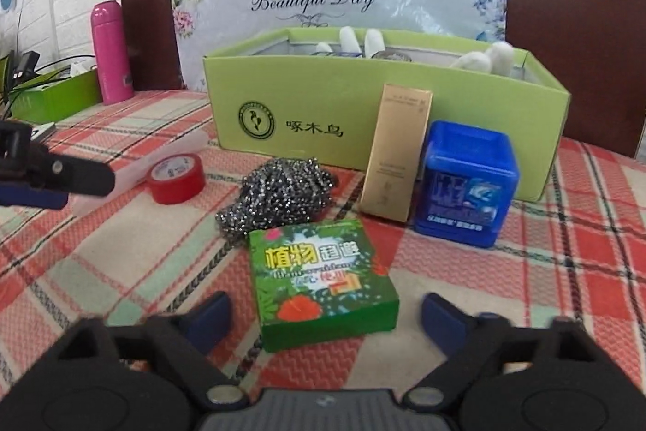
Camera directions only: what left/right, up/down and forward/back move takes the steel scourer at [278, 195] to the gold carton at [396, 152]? Right 6.8 cm / up 2.7 cm / forward 1.1 cm.
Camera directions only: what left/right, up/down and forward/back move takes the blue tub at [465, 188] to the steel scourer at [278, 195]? Left 10.2 cm / down 0.4 cm / forward 1.3 cm.
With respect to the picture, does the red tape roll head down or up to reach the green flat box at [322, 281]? Down.
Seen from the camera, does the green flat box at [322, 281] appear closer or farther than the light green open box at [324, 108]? Closer.
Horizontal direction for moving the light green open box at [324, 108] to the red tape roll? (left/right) Left.
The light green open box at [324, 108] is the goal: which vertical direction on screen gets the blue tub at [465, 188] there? Up.
